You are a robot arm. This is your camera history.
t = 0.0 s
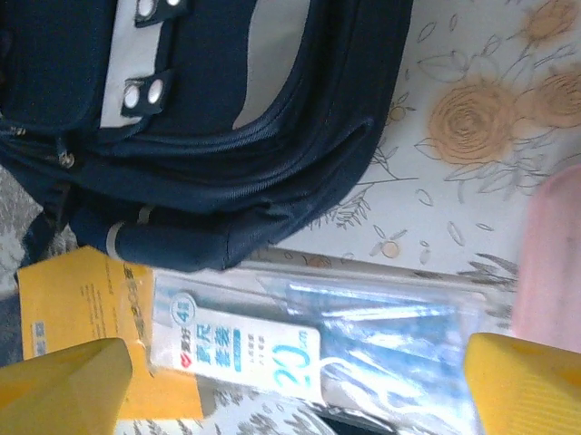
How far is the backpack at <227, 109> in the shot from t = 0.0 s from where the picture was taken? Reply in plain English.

The distance from the camera to the backpack at <227, 109> in the shot from t = 0.0 s is 172 millimeters.

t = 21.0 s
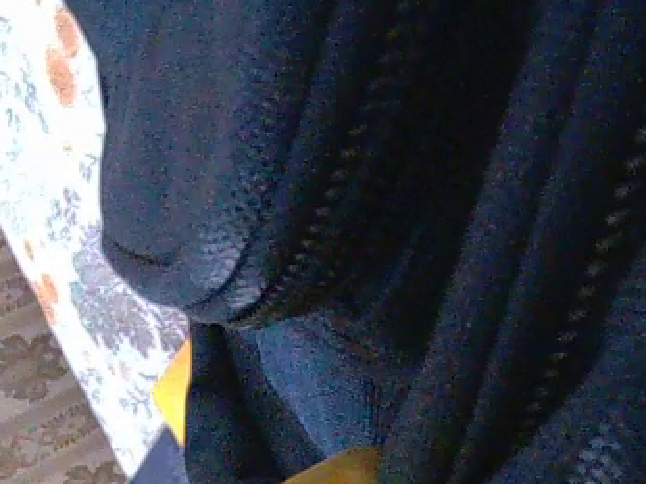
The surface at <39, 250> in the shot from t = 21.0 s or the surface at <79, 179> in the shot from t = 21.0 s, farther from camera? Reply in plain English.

Of the surface at <39, 250> in the shot from t = 21.0 s and the surface at <79, 179> in the shot from t = 21.0 s, the more distant from the viewpoint is the surface at <39, 250> in the shot from t = 21.0 s.

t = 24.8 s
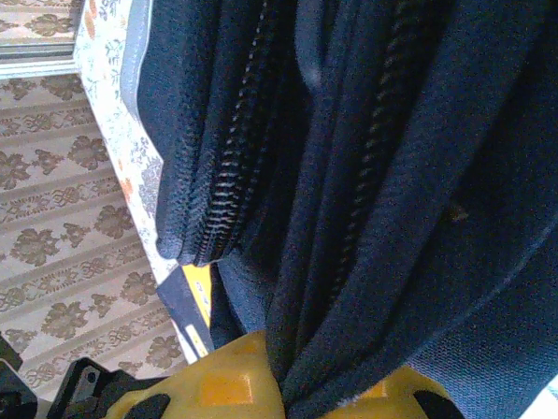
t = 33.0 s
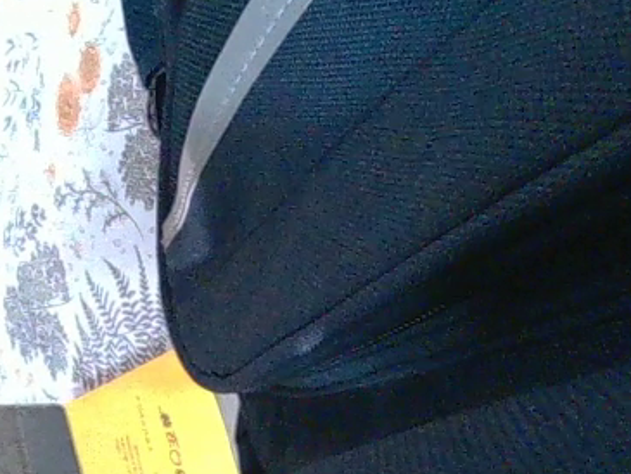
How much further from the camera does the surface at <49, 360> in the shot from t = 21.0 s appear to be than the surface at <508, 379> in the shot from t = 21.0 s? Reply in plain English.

Behind the surface at <508, 379> in the shot from t = 21.0 s, at a greater camera distance, sits the surface at <49, 360> in the shot from t = 21.0 s, by 717 millimeters.

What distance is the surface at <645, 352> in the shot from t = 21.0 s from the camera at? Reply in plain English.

The camera is separated from the surface at <645, 352> in the shot from t = 21.0 s by 59 millimeters.

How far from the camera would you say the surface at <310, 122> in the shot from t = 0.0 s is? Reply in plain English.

The camera depth at the surface at <310, 122> in the shot from t = 0.0 s is 144 millimeters.

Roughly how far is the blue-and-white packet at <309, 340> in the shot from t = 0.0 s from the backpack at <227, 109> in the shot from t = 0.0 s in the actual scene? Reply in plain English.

The 3D distance between the blue-and-white packet at <309, 340> in the shot from t = 0.0 s and the backpack at <227, 109> in the shot from t = 0.0 s comes to 133 millimeters.

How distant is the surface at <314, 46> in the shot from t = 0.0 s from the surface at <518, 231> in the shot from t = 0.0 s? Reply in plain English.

Taking depth into account, the surface at <518, 231> in the shot from t = 0.0 s and the surface at <314, 46> in the shot from t = 0.0 s are 129 millimeters apart.

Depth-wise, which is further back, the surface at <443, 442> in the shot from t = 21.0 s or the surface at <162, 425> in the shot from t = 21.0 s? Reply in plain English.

Of the surface at <443, 442> in the shot from t = 21.0 s and the surface at <162, 425> in the shot from t = 21.0 s, the one farther from the camera is the surface at <162, 425> in the shot from t = 21.0 s.

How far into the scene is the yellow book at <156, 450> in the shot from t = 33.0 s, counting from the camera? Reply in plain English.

The estimated depth of the yellow book at <156, 450> in the shot from t = 33.0 s from the camera is 343 millimeters.

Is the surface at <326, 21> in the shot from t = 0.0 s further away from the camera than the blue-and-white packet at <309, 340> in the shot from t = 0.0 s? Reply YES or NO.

NO.

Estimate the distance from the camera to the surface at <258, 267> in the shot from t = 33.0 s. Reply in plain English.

The distance from the camera to the surface at <258, 267> in the shot from t = 33.0 s is 153 millimeters.

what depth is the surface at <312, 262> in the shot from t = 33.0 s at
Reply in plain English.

From where the picture was taken, the surface at <312, 262> in the shot from t = 33.0 s is about 138 millimeters away.

